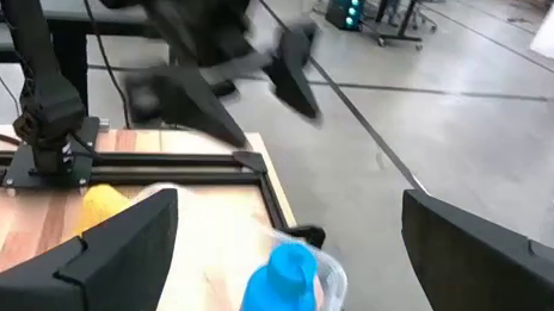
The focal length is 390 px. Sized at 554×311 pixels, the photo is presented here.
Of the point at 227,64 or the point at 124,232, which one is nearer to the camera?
the point at 124,232

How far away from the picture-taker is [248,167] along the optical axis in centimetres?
75.6

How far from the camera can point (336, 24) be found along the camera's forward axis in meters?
4.61

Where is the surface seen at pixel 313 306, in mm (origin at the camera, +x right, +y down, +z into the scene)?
(36, 152, 398)

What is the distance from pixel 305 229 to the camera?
0.64m

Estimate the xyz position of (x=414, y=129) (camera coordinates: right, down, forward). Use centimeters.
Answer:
(104.7, -20.4, 301.2)

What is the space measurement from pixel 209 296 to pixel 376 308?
1272 mm

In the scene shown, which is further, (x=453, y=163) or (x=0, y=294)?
(x=453, y=163)

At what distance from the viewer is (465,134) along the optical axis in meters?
3.12

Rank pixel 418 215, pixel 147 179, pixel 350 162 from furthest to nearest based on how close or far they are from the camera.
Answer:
pixel 350 162 → pixel 147 179 → pixel 418 215

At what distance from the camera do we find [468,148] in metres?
2.95

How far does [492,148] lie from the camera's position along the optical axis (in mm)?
3032

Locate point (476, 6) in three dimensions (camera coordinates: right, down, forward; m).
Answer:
(3.316, -2.486, 6.498)

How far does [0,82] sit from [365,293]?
2.36 m

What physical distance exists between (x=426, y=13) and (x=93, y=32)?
5844 millimetres

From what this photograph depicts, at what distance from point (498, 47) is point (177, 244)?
19.562 feet

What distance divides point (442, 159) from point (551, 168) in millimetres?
908

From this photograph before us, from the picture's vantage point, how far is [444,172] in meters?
2.60

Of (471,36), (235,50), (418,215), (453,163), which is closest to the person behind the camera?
(418,215)

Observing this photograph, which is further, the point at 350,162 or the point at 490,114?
the point at 490,114

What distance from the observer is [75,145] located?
2.199ft

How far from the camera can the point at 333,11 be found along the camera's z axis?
456.8 centimetres

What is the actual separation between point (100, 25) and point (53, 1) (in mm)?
125
